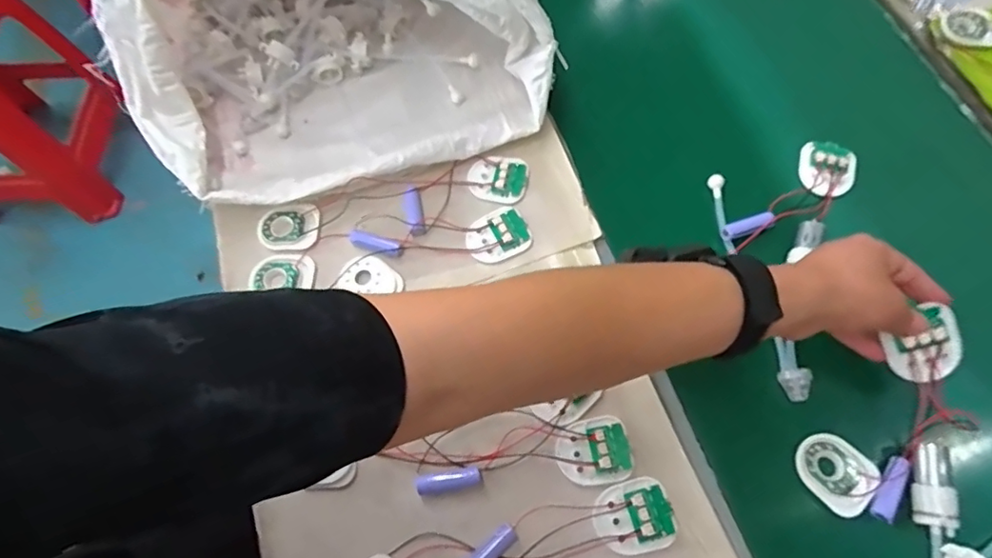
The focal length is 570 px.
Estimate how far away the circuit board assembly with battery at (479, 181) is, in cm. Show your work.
Opposite edges: (260, 242), (527, 187)
Actual size: about 25.8 cm
Apparent size = sqrt((527 - 260)^2 + (242 - 187)^2) = 273 px
Distance = focal length * actual size / apparent size = 570 * 25.8 / 273 = 53.9 cm
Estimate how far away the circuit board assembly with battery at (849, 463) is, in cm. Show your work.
Opposite edges: (955, 314), (818, 499)
Actual size: about 17.4 cm
Apparent size = sqrt((955 - 818)^2 + (499 - 314)^2) = 230 px
Distance = focal length * actual size / apparent size = 570 * 17.4 / 230 = 43.1 cm
